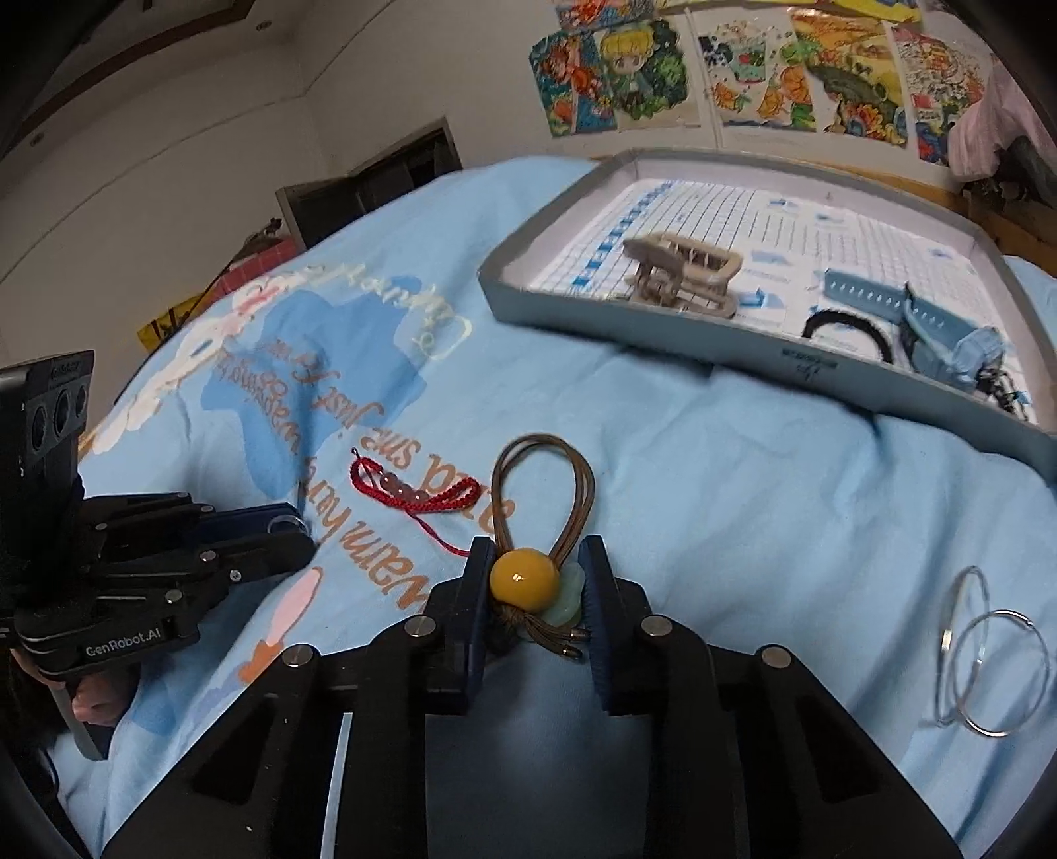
the yellow bead is the destination; in depth from the camera, the grey shallow tray at 644,329 goes closer
The yellow bead is the target; the vertical direction the grey shallow tray at 644,329 needs to travel in the image is down.
